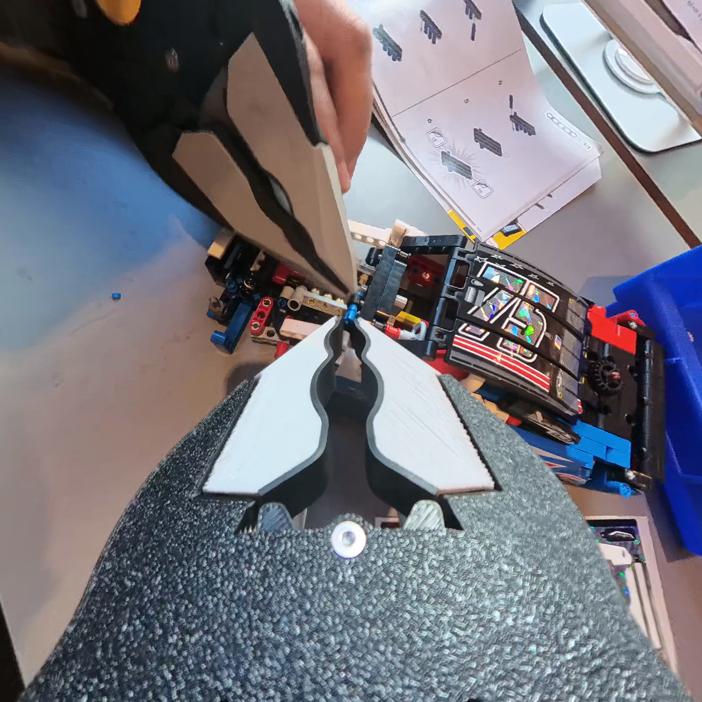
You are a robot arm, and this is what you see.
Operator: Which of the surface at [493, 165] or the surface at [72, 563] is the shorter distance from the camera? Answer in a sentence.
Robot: Looking at the surface at [493, 165] and the surface at [72, 563], the camera sits closer to the surface at [72, 563].
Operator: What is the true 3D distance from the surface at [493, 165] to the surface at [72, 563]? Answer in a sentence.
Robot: Taking depth into account, the surface at [493, 165] and the surface at [72, 563] are 41.3 cm apart.
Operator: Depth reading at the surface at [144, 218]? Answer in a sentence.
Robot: The distance between the lens and the surface at [144, 218] is 20.2 cm.
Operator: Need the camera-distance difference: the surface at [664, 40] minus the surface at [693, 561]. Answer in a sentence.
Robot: Behind the surface at [693, 561], at a greater camera distance, sits the surface at [664, 40], by 3.5 cm.
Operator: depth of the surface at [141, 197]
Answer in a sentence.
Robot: The depth of the surface at [141, 197] is 20.6 cm.
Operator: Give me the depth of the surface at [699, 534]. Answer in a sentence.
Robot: The z-distance from the camera to the surface at [699, 534] is 19.6 cm.
